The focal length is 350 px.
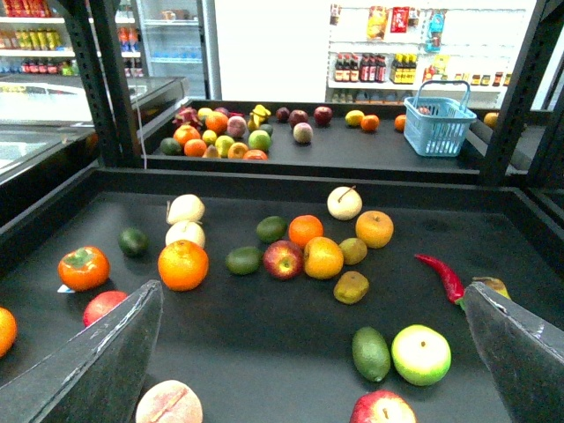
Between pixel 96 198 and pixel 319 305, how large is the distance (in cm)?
75.2

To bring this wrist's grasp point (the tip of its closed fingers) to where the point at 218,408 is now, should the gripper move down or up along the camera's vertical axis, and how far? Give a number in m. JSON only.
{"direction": "down", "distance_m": 0.254}

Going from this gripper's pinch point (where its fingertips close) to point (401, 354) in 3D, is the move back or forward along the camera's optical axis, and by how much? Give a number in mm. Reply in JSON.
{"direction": "forward", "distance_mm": 425}

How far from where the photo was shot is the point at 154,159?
3.610ft

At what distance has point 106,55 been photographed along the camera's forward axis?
0.888 metres

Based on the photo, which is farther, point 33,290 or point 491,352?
point 33,290

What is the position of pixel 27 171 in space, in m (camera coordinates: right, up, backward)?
(-0.645, 0.113, -0.881)

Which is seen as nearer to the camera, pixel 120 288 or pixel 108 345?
pixel 108 345

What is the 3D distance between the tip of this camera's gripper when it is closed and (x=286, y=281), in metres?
0.636

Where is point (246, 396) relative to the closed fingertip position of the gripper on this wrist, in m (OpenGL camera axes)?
(-0.061, -0.245, -0.416)

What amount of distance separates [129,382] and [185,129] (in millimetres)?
1416

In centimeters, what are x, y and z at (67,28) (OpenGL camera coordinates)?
(-51.9, 45.3, -84.0)

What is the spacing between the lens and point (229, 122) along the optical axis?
152.0 cm

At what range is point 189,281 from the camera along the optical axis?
2.189 ft

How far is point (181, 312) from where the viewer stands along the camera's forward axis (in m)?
0.651

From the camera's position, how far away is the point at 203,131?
5.261 ft

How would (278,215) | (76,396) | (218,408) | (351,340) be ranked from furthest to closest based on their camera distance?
(278,215) → (351,340) → (218,408) → (76,396)

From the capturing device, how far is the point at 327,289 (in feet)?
2.317

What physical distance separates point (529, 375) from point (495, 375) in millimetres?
12

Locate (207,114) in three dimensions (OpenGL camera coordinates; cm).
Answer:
(-34.6, 47.1, -161.9)

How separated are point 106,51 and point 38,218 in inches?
17.63

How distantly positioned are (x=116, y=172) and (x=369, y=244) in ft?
2.460

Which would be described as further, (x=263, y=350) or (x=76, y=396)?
(x=263, y=350)

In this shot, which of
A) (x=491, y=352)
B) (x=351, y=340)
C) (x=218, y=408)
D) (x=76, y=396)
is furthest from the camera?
(x=351, y=340)

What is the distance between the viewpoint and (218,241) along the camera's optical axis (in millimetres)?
846

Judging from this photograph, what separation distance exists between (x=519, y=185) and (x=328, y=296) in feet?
2.453

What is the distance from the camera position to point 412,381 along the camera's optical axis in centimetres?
51.2
